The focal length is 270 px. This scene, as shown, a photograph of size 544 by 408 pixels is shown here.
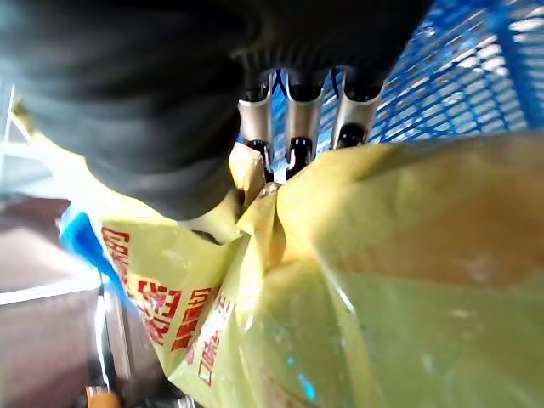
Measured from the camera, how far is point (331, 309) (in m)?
0.084

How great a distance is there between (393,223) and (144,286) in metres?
0.104

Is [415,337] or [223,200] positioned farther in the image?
[223,200]

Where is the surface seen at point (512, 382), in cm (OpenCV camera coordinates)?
(5.4, 3.5, 5.6)

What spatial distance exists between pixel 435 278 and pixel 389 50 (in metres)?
0.073

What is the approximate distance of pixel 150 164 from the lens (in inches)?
3.10

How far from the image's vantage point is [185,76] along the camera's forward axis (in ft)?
0.201

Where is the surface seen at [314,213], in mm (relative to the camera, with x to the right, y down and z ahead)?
(20, -1, 98)

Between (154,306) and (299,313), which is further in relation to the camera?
(154,306)

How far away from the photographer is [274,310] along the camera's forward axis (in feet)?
0.293

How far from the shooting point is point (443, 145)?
0.088 meters

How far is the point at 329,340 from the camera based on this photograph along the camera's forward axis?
3.21 inches

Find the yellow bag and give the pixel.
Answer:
[382,281]

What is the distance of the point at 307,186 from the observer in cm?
10.5

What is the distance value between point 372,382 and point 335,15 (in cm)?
10.0

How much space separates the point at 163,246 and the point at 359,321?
8.2cm

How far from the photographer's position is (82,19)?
4.7cm
